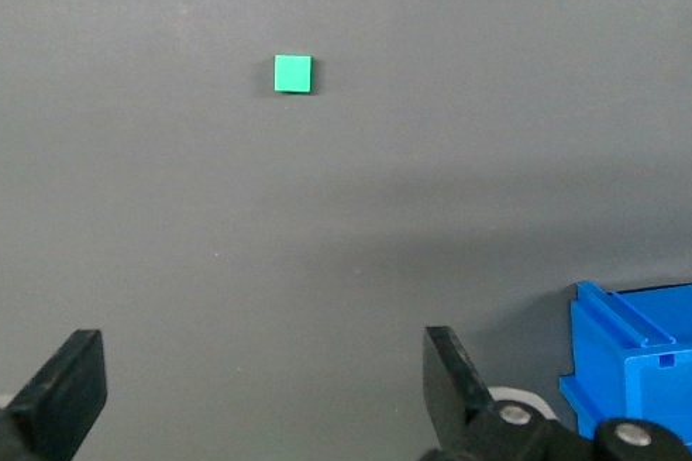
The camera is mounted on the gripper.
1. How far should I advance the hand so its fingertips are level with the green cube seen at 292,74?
39 cm.
